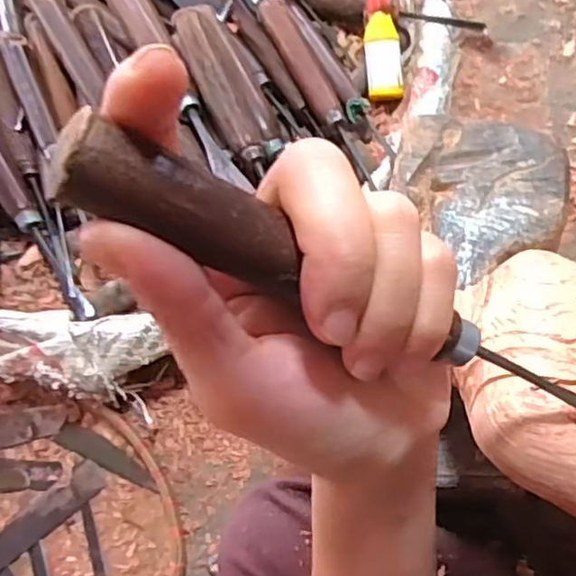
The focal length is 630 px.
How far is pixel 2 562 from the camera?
489 mm

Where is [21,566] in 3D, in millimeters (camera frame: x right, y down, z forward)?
(-197, 214, 485)

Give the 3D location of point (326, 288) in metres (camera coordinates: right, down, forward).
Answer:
(0.011, 0.001, 0.156)

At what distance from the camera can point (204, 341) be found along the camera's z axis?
0.16 m

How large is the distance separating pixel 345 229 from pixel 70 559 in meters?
0.43

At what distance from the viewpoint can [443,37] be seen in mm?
479

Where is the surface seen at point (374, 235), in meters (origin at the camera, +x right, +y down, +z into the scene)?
(0.023, -0.011, 0.160)

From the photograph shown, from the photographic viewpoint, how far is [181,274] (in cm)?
15.8

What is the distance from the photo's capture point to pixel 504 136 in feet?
1.14

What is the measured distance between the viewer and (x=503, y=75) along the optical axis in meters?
0.54

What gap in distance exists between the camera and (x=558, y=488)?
0.21m

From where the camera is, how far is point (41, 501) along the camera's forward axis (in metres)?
0.49

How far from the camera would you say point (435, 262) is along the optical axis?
0.17 m

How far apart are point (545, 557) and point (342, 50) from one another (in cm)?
40.6
